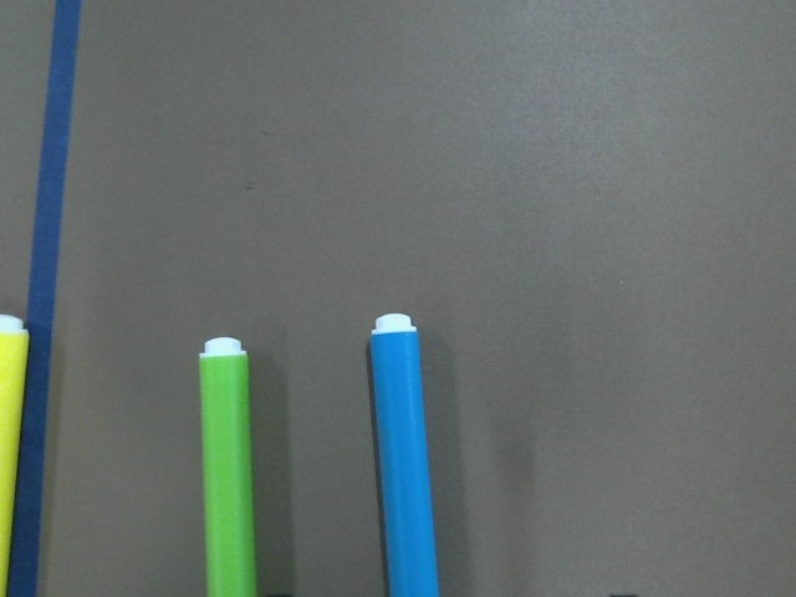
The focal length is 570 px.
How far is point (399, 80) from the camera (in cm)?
21.0
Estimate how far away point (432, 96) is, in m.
0.209
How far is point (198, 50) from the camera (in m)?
0.215
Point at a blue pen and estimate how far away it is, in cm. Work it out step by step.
Pixel: (393, 341)
Endpoints: (380, 457), (427, 454)
Span in pixels = √((427 − 380)² + (457 − 454)²) = 47 px
Real span ≈ 1.5 cm
Distance = focal length × real span / span in pixels = 570 × 1.5 / 47 = 18.2 cm
